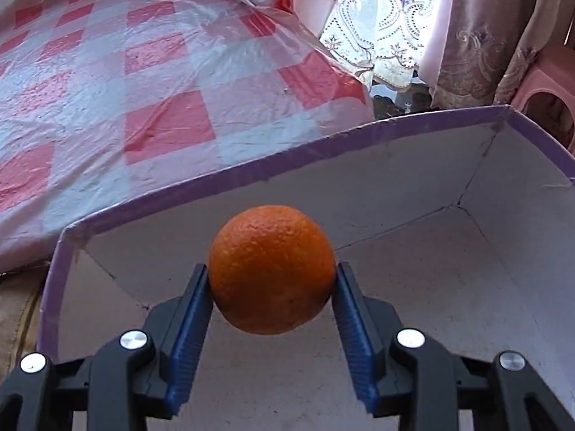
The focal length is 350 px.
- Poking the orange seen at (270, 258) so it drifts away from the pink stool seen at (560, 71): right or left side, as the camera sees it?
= right
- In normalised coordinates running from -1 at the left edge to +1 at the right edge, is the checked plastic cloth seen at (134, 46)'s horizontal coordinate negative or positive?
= negative
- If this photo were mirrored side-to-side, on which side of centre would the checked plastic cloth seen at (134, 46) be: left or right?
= right
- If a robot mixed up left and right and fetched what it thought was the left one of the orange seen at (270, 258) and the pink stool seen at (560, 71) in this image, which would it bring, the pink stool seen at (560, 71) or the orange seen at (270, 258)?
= the pink stool
